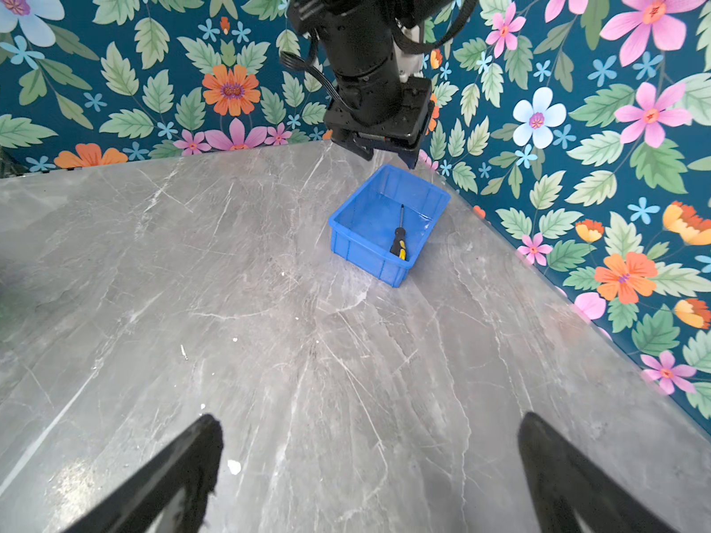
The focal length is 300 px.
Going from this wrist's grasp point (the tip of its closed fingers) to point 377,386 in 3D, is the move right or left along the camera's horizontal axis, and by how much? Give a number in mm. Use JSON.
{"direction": "right", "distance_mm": 25}

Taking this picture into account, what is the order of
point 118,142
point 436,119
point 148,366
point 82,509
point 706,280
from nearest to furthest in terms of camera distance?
point 82,509 → point 148,366 → point 706,280 → point 118,142 → point 436,119

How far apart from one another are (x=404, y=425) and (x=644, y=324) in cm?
40.0

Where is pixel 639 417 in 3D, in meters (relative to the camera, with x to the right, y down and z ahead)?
(0.370, 0.184, 0.386)

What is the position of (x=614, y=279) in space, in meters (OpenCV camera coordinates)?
(0.401, 0.018, 0.454)

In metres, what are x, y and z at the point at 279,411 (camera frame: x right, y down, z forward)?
(-0.078, 0.141, 0.316)

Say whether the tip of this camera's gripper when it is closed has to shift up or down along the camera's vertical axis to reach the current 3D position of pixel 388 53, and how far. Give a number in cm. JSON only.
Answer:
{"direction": "up", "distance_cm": 20.3}

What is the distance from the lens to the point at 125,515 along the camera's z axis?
6.7 centimetres

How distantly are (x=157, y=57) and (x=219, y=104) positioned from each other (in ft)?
0.367

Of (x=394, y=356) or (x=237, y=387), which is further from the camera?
(x=394, y=356)

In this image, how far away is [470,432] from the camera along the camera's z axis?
0.337 meters

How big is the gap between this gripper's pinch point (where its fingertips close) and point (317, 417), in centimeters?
24.8

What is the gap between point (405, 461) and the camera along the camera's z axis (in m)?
0.309

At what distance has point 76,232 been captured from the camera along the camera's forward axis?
40.9 cm

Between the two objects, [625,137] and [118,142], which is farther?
[118,142]

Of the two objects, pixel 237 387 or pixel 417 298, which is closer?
pixel 237 387

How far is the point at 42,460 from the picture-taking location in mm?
263

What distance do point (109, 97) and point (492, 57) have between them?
65.8cm

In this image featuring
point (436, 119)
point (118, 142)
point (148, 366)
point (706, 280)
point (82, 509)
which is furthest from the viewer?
point (436, 119)

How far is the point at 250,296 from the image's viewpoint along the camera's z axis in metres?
0.395

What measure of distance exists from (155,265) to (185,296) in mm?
66

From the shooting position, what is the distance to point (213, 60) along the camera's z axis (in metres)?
0.526

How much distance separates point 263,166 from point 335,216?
239 millimetres

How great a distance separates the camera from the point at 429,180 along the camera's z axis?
66.3cm

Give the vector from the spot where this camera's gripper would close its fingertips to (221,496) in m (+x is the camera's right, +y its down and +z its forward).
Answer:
(-0.117, 0.139, 0.172)

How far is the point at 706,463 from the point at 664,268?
0.229m

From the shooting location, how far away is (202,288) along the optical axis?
39.2 centimetres
